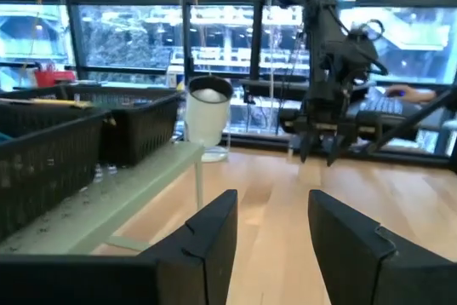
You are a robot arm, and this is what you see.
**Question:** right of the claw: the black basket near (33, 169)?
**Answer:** No

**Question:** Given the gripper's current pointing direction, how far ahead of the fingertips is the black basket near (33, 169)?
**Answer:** 0.038 m

